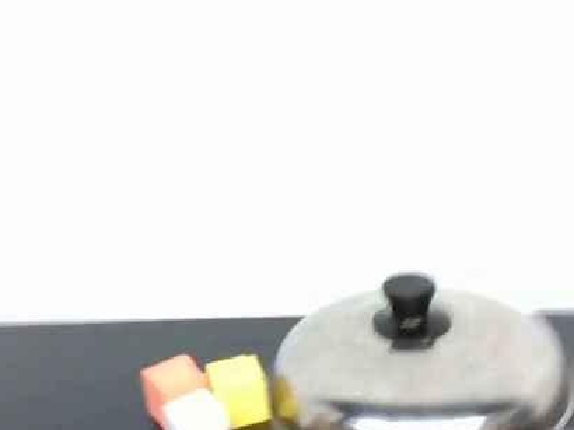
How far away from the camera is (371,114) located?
64.9cm

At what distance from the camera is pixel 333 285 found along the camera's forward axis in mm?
709

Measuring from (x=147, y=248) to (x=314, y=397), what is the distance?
0.24m

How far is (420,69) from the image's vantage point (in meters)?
0.63

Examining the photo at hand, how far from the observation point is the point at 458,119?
0.64m

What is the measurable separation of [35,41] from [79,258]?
0.18 metres

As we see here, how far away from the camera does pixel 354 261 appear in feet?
2.29

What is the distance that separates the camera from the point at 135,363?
64.1 cm

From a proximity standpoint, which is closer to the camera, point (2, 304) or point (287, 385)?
point (287, 385)

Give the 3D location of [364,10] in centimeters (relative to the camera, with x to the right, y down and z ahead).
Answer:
(5.5, -14.5, 61.8)

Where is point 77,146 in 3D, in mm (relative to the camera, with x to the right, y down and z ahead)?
(-169, -55, 686)

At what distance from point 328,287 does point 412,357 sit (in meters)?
0.19

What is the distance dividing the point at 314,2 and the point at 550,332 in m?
0.28

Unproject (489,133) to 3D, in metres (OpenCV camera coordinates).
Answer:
(0.150, -0.060, 0.645)

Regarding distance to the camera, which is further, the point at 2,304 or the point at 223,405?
the point at 2,304

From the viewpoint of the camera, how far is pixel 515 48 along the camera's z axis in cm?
61.7

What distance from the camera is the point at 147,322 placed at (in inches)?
27.32

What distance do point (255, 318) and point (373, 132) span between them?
0.579 feet

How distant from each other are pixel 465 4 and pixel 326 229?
0.20 metres

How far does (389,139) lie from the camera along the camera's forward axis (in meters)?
0.66
